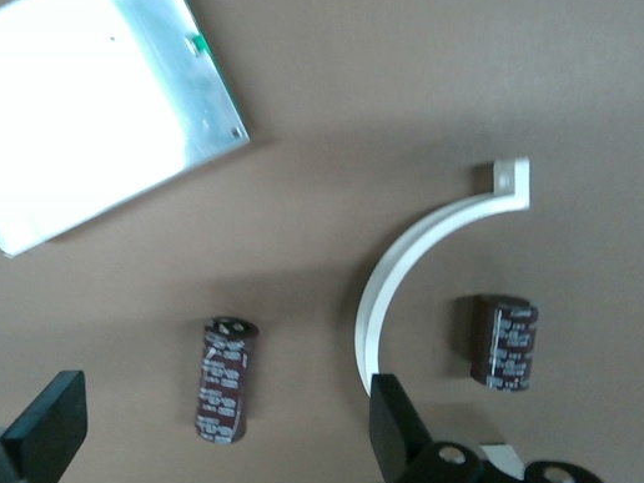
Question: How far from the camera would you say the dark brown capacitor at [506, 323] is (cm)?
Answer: Its depth is about 25.4 cm.

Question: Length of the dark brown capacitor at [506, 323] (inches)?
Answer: close to 2.0 in

